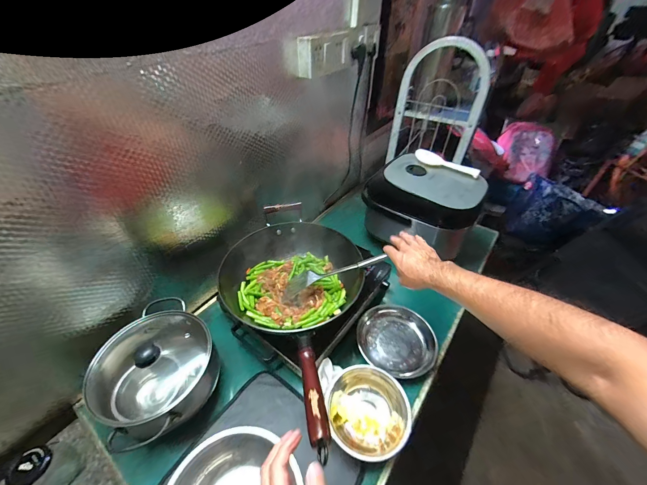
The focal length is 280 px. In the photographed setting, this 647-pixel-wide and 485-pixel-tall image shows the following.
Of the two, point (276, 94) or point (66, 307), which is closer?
point (66, 307)

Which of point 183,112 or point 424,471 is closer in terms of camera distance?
point 183,112

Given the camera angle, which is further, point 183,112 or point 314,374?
point 183,112

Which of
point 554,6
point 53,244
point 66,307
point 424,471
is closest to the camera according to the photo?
point 53,244

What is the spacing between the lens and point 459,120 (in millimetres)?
1053

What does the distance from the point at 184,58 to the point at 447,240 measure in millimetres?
752

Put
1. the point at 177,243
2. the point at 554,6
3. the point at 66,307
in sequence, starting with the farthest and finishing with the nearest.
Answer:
1. the point at 554,6
2. the point at 177,243
3. the point at 66,307

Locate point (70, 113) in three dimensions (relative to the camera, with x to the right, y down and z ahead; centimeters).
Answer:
(-36.9, -18.8, 40.8)

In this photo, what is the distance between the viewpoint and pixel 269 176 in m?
0.837

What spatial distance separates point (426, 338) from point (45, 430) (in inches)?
32.84

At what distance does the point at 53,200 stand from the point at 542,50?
65.32 inches

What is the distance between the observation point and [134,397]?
57.0 cm

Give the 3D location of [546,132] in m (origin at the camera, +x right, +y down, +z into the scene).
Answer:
(1.616, -0.801, 2.034)

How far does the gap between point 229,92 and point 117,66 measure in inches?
8.40

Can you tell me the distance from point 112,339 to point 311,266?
46.2 cm

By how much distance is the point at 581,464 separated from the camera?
115.4 centimetres

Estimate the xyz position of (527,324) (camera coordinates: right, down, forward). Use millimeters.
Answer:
(243, 97, 334)

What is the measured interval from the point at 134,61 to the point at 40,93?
5.43 inches

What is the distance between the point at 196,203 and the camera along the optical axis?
2.143 feet

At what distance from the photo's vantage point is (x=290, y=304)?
0.695m

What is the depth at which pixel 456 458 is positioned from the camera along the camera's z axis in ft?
4.150

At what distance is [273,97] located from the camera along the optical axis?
0.717 metres

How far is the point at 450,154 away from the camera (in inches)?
45.42
